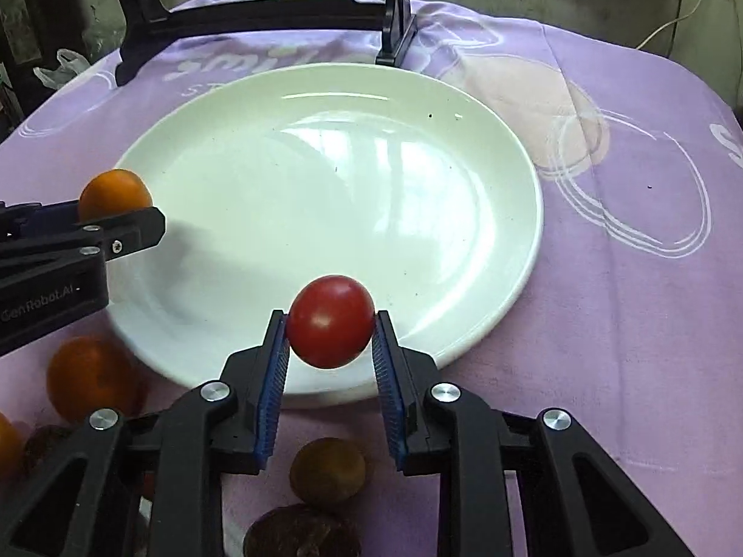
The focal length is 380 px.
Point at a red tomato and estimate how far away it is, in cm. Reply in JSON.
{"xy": [333, 313], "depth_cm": 10.2}
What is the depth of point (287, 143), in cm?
25.7
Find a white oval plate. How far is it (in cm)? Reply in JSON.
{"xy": [381, 177], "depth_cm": 22.6}
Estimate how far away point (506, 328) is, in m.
0.158
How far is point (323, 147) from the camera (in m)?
0.250
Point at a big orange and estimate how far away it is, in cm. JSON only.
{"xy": [110, 193], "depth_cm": 15.3}
